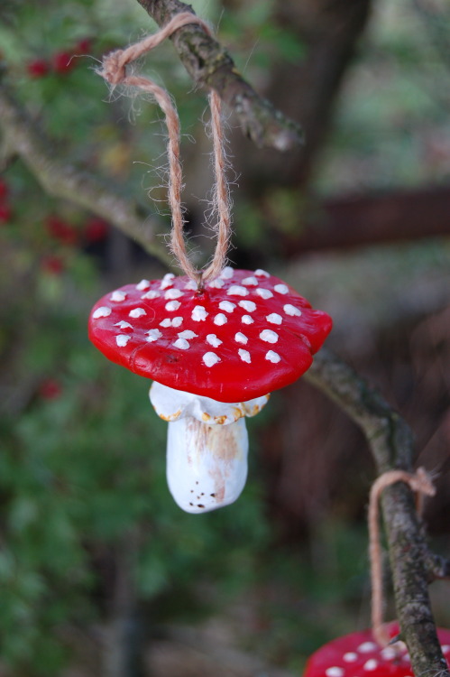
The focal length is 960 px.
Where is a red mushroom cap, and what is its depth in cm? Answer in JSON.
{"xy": [212, 332], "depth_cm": 23.9}
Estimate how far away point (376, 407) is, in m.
0.300
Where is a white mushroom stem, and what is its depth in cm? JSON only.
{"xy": [204, 447], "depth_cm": 26.3}
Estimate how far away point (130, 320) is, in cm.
24.6
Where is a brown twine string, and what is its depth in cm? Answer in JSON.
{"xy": [172, 147], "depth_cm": 23.1}
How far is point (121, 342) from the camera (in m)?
0.235
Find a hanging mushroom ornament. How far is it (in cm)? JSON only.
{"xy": [205, 330], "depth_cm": 24.0}
